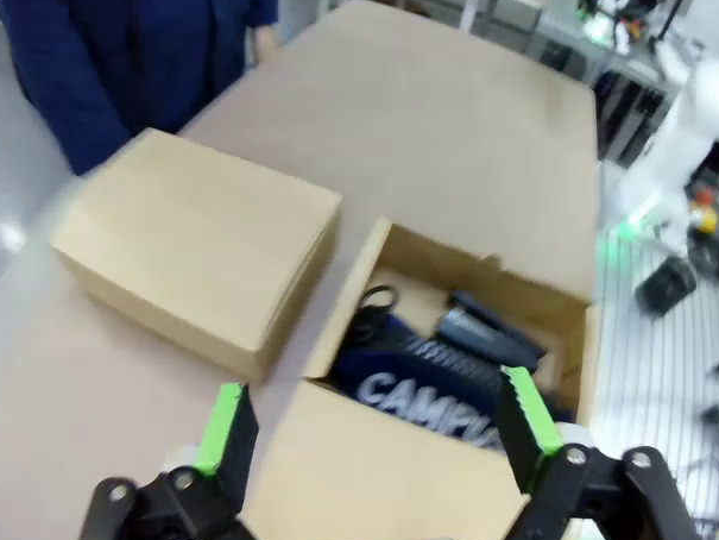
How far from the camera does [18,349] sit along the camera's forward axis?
14.37 inches

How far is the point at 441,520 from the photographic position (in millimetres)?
269

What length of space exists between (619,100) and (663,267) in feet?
5.614

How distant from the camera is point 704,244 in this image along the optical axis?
2.481 feet

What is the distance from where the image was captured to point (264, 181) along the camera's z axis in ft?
1.338

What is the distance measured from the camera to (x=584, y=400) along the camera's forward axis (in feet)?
1.141

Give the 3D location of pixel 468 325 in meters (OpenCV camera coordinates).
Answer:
(0.101, 0.051, 0.389)

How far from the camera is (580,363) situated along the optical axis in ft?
1.228

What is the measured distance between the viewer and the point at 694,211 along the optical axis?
0.756 metres

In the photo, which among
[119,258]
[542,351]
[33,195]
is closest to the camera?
[119,258]

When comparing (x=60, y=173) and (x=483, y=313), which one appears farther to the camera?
(x=60, y=173)

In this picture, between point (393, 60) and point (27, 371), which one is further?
point (393, 60)

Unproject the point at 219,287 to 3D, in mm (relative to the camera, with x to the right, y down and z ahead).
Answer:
(-115, 14, 341)

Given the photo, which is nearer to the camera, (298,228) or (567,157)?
(298,228)

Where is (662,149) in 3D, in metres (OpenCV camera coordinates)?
(0.584, -0.235, 0.664)

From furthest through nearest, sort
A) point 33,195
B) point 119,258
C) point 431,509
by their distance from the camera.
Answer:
1. point 33,195
2. point 119,258
3. point 431,509

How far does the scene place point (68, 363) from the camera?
1.212 ft

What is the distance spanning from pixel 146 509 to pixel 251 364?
270 millimetres

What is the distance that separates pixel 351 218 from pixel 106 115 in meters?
0.367

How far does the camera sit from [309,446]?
290 mm

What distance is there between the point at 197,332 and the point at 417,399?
0.191 metres

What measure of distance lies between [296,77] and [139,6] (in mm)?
293

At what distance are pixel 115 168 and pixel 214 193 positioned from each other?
121 millimetres
